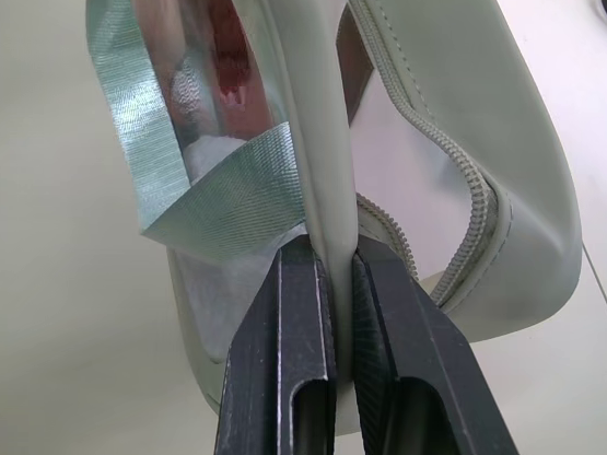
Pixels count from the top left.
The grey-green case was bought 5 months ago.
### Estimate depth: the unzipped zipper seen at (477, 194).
9.4 cm.

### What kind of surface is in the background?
The background is a plain, smooth, pale surface.

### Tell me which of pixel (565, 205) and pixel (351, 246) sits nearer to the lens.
Pixel (351, 246).

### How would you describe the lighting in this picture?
Fairly bright and even

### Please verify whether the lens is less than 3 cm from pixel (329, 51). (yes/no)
No.

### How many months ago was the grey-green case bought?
The grey-green case was bought 5 months ago.

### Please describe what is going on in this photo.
A dark two-fingered gripper is pinching the edge of a soft grey-green case that is hanging open. One side of the case has a clear window bordered by a shiny woven strip, with something reddish visible behind it. An open zipper curves along the other side.

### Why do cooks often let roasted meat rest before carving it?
Resting helps the meat hold on to its juices when it is cut.

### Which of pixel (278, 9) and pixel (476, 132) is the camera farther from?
Pixel (476, 132).

